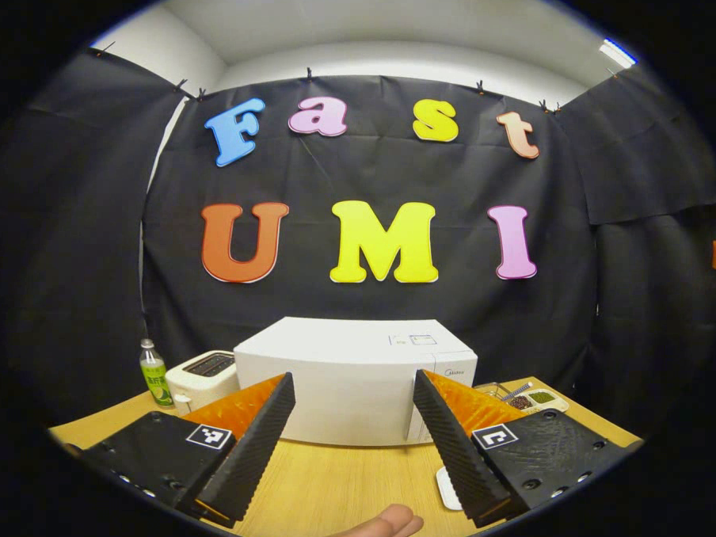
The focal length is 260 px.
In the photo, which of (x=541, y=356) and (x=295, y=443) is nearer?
(x=295, y=443)

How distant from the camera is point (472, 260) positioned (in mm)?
808

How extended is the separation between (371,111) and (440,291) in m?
0.838

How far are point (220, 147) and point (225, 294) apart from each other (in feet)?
2.187

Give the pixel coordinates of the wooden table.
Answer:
(331,485)

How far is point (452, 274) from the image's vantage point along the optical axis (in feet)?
2.658

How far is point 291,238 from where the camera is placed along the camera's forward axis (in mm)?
804

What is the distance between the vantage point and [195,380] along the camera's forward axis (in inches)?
13.43

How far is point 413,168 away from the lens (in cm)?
83.0

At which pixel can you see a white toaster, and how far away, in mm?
(202, 376), 364 mm

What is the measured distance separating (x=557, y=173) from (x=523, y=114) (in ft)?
1.274

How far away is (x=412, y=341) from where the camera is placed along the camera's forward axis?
17.35 inches

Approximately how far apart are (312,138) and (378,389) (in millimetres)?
930

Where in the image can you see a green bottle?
[154,374]

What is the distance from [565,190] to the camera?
791 mm

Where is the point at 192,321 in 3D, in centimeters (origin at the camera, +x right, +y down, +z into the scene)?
(-59.6, 21.6, 75.2)

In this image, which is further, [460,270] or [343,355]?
[460,270]

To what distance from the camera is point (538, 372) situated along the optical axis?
2.469 ft

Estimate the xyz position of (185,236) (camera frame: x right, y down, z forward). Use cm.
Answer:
(-62.5, -13.0, 75.9)
